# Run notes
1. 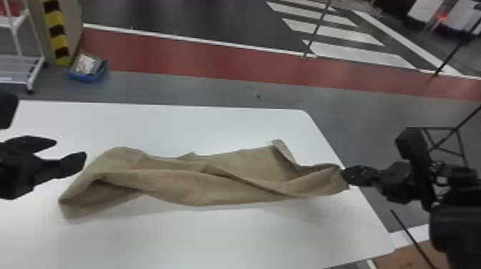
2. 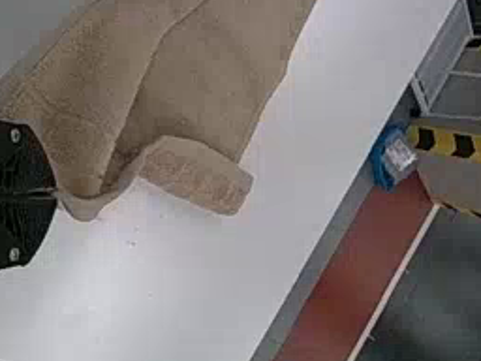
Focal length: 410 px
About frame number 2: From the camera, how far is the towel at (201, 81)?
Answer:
~0.37 metres
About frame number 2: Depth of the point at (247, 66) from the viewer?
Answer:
~0.40 metres
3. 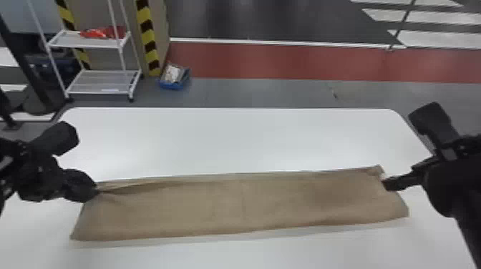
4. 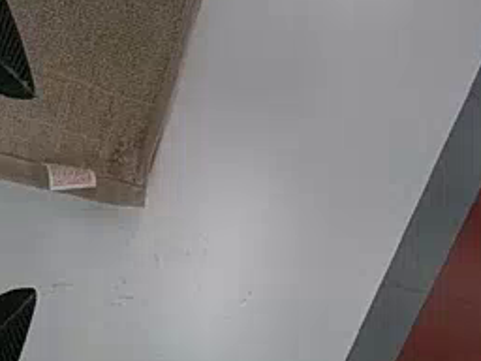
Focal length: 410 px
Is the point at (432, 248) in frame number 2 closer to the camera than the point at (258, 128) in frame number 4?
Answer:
no
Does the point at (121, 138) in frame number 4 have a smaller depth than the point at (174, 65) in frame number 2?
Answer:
yes
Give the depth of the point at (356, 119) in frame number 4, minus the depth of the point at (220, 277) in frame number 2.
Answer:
-0.09 metres
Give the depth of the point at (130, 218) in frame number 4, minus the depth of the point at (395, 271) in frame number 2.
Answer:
-2.58 metres
